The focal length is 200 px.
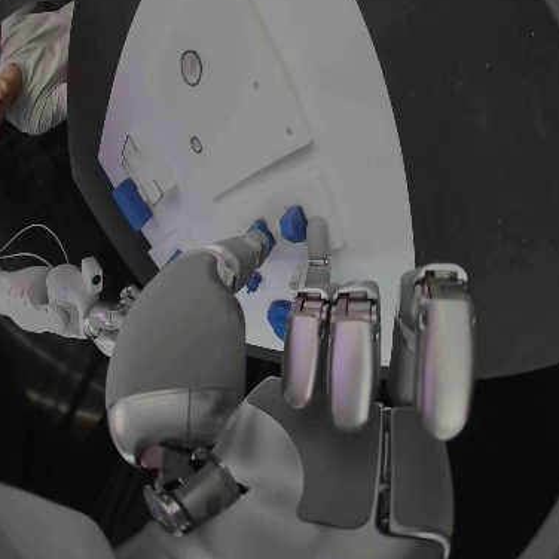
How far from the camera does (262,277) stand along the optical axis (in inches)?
8.93

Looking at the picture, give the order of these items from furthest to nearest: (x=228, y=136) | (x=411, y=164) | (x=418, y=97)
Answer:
(x=228, y=136) → (x=411, y=164) → (x=418, y=97)

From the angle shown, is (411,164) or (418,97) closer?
(418,97)

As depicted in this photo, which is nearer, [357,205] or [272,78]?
[272,78]

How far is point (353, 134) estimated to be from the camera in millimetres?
104

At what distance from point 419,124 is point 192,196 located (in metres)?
0.209

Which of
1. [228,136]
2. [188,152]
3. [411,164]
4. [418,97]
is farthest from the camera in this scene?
[188,152]

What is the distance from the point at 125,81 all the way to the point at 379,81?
241 millimetres

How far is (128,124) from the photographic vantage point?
0.168 m

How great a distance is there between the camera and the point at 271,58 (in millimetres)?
88

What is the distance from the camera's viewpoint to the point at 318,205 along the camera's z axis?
0.444ft

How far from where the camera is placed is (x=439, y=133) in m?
0.082

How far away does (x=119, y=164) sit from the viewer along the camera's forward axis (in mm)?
221

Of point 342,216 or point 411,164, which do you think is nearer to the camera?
point 411,164

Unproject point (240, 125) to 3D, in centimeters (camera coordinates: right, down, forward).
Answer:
(-2.7, -8.5, 12.0)

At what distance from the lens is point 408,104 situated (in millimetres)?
82

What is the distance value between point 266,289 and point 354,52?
0.202 m

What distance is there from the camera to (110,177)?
0.253 meters

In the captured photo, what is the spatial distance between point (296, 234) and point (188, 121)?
4.59 inches

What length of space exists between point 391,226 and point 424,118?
64 mm

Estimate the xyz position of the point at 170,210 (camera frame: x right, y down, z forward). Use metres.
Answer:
(-0.143, -0.071, 0.232)

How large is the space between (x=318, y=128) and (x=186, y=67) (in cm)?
10.6

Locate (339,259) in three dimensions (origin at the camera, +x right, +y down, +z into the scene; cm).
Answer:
(5.1, -1.3, 16.5)
